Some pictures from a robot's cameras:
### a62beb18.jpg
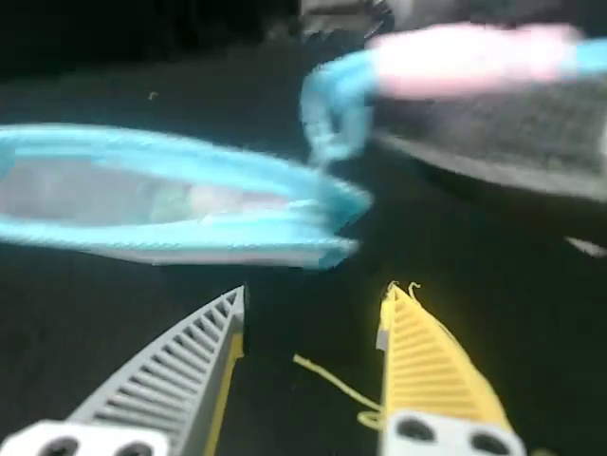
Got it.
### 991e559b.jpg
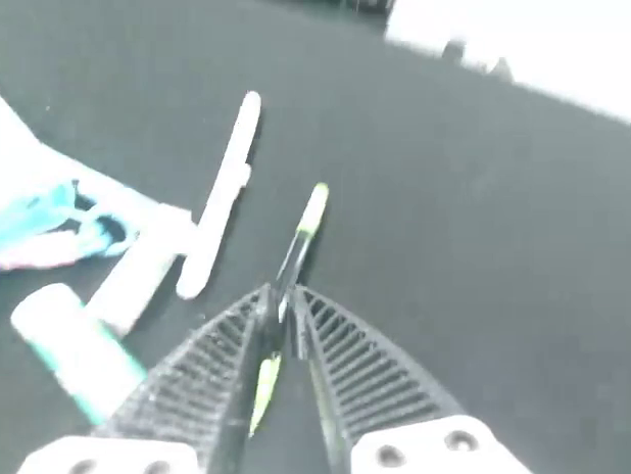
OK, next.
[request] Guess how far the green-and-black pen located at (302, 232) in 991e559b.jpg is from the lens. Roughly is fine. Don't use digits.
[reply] twenty-four centimetres
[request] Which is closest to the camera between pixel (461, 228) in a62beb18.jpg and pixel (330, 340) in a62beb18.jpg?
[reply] pixel (330, 340) in a62beb18.jpg
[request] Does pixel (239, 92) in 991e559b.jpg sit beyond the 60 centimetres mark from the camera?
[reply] no
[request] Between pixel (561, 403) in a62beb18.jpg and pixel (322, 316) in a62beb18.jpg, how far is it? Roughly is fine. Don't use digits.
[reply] sixteen centimetres
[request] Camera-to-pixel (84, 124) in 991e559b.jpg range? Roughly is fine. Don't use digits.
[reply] twenty-six centimetres
